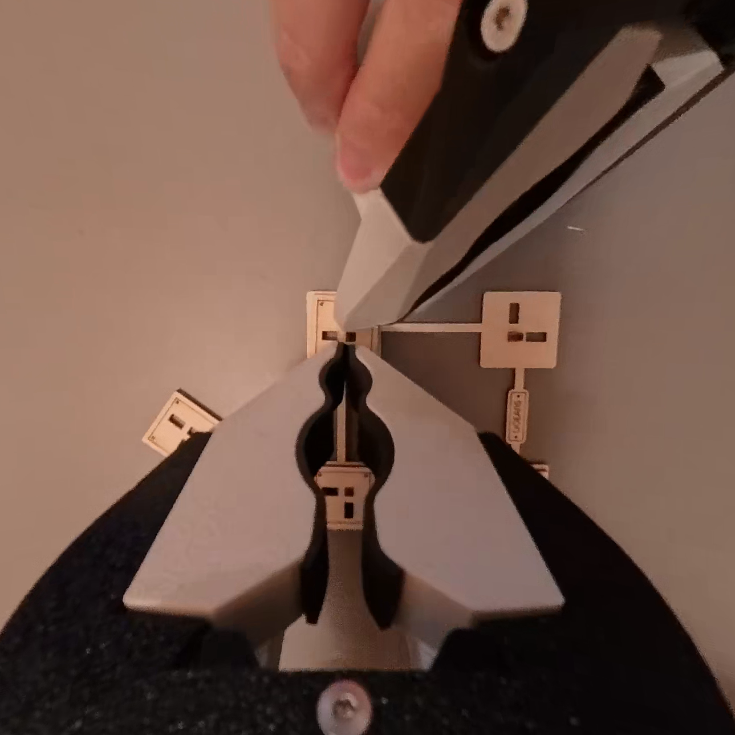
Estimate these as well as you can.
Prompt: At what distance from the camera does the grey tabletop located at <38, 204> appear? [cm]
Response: About 15.5 centimetres.

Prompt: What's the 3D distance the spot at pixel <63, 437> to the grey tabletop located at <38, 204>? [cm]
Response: About 8.1 centimetres.

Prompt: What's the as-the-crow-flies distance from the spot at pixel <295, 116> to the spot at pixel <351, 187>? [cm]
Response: About 7.1 centimetres.

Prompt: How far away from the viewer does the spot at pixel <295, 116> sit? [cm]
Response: About 15.5 centimetres.

